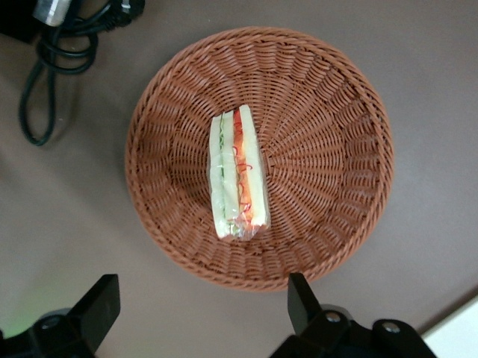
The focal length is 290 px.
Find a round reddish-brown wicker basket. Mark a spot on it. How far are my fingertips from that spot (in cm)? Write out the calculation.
Where the fingertips would meet: at (219, 275), depth: about 16.3 cm
Round reddish-brown wicker basket: at (328, 119), depth: about 34.1 cm
Forward = object depth - fingertip depth = 34.1 - 16.3 = 17.8 cm
Right of the fingertips: about 11.6 cm
Down from the fingertips: about -12.7 cm
Distance = sqrt(forward^2 + right^2 + down^2) = sqrt(17.8^2 + 11.6^2 + (-12.7)^2) = 24.8 cm
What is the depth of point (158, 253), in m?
0.40
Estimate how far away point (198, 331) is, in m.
0.43
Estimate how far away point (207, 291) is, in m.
0.41
